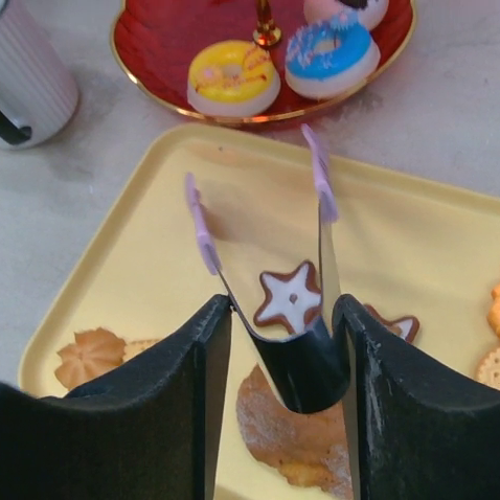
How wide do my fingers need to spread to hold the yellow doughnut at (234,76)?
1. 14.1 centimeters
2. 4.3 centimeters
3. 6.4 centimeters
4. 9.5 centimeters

3

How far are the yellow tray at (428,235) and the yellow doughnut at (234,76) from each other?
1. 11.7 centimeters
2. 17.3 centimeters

2

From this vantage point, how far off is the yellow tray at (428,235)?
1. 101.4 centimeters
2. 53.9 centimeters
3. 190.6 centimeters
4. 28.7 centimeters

4

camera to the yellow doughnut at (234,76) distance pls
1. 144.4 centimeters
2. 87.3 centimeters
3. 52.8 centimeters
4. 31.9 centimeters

4

